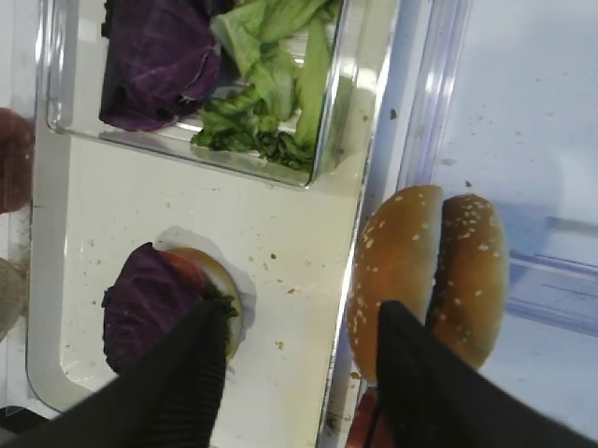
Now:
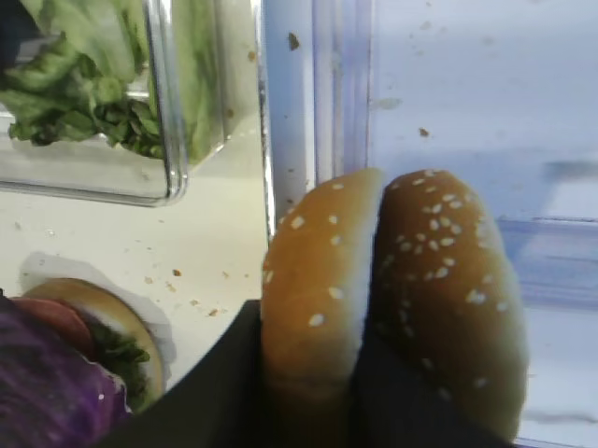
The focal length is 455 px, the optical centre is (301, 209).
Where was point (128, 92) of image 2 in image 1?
[279, 127]
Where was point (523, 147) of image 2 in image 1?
[533, 204]
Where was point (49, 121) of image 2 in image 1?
[225, 136]
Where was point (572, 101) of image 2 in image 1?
[567, 179]
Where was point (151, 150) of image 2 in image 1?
[289, 163]
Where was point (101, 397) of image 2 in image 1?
hidden
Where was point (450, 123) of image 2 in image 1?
[486, 181]
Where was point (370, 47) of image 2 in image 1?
[442, 125]
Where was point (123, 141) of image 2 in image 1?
[270, 156]
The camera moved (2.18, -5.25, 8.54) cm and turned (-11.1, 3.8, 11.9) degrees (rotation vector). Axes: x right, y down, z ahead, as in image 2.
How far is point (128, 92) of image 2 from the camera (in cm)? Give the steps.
Same point in image 1: (279, 127)
Lens distortion: small
Without the rotation = (279, 127) rotated by (11.1, -3.8, -11.9) degrees = (220, 41)
Parallax in x = 220 - 128 = 92 px
Pixels from centre = 220 - 301 = -81 px
Depth = (focal length * move right - pixels from centre * move ahead) / parallax = (455 * 2.18 - (-81) * 8.54) / 92 = (991.9 - (-691.74)) / 92 = 1683.64 / 92 = 18.3 cm
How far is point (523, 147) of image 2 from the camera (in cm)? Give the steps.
Same point in image 1: (533, 204)
Lens distortion: small
Without the rotation = (533, 204) rotated by (11.1, -3.8, -11.9) degrees = (488, 71)
Parallax in y = 71 - 147 = -76 px
Pixels from centre = 71 - 209 = -138 px
Depth = (focal length * move down - pixels from centre * move ahead) / parallax = (455 * (-5.25) - (-138) * 8.54) / (-76) = (-2388.75 - (-1178.52)) / (-76) = -1210.23 / (-76) = 15.9 cm
